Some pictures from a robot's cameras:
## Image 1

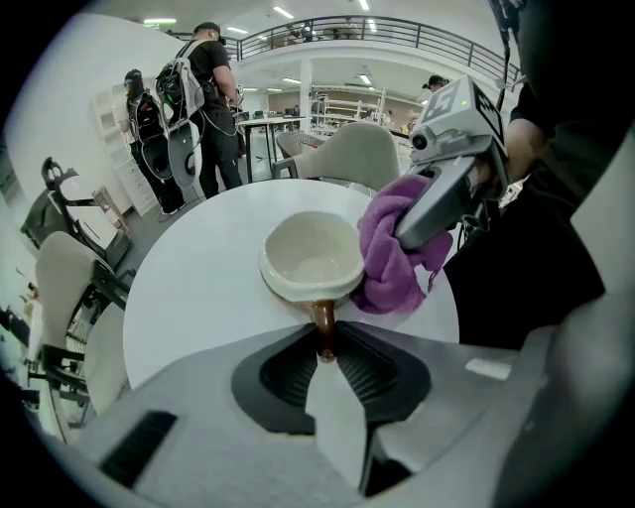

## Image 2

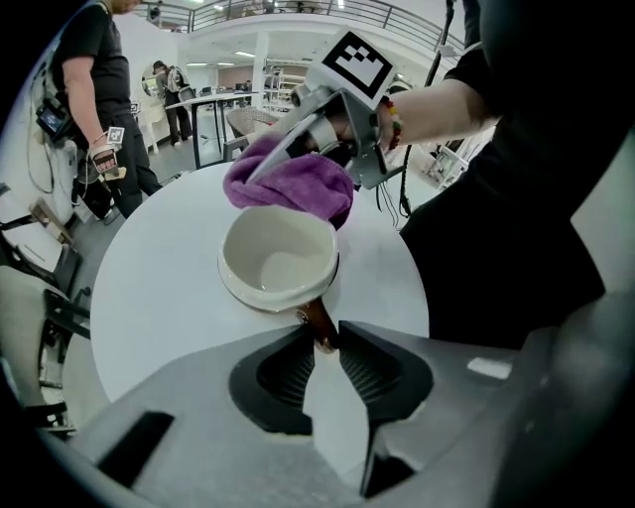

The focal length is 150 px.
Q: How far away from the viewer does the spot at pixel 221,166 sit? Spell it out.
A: Ten inches.
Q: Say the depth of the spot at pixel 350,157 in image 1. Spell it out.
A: Twenty-five inches.
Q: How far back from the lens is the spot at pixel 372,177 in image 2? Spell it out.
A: Seven inches.
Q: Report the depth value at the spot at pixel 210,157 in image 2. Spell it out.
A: Sixty inches.
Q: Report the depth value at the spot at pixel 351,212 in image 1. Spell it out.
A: Eleven inches.
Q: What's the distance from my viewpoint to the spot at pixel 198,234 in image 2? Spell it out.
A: Seven inches.
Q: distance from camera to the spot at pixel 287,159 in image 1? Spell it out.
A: Twenty-three inches.
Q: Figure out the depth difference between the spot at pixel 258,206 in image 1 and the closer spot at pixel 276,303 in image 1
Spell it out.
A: Four inches.
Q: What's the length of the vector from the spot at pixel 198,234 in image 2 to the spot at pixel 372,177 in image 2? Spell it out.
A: Nine inches.
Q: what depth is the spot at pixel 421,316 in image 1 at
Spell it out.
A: Six inches.
